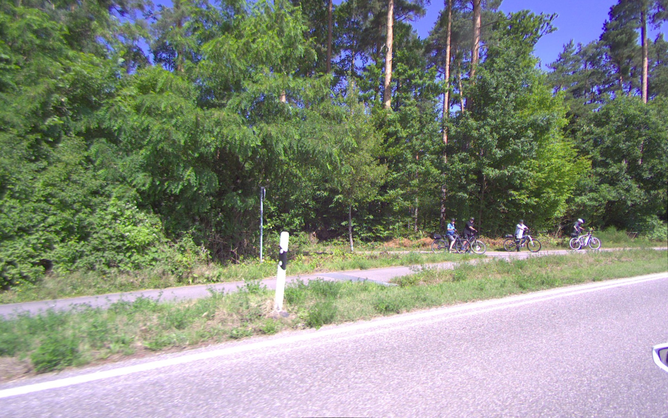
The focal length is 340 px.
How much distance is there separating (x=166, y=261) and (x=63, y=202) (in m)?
2.59

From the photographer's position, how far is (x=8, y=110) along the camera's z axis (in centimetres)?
835

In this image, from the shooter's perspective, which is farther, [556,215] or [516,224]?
[556,215]

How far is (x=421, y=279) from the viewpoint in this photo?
27.7 feet

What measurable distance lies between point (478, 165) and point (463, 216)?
3302 mm

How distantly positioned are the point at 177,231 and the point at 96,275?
2627 millimetres

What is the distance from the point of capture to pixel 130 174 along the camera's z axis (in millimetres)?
9288

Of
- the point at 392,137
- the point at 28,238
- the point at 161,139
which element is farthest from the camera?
the point at 392,137

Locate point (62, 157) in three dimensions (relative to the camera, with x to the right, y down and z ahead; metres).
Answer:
(-6.20, -1.18, 7.76)

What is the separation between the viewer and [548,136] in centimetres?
1914

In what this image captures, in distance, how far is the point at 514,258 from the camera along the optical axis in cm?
1077

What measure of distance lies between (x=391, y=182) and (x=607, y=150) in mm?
16951

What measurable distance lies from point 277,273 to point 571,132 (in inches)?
1005

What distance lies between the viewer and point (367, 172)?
13.0m

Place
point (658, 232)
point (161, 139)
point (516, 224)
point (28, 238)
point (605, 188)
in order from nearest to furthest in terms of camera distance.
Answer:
1. point (28, 238)
2. point (161, 139)
3. point (516, 224)
4. point (605, 188)
5. point (658, 232)

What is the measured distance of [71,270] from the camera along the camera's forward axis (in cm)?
762

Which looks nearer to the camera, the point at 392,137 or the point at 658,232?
the point at 392,137

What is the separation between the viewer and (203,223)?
10.6m

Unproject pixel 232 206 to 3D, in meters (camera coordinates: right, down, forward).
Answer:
(-3.44, -0.18, 11.37)

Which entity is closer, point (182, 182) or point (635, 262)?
point (182, 182)

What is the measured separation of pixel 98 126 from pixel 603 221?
34.4 m

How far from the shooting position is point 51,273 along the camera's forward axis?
7.49 m

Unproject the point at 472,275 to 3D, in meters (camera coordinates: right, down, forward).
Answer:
(3.06, 1.37, 7.68)
